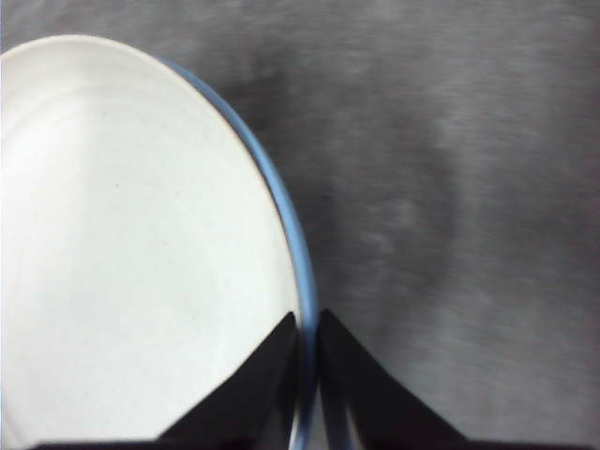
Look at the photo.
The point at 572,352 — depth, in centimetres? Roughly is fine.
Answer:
The point at 572,352 sits about 17 centimetres away.
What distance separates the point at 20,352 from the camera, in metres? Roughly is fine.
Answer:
I'd estimate 0.18 metres.
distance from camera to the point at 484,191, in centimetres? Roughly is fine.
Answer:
19 centimetres.
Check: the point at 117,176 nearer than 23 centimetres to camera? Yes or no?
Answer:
yes
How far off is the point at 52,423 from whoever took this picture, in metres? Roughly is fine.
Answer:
0.17 metres or so.
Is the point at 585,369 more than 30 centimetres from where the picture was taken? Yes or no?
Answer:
no
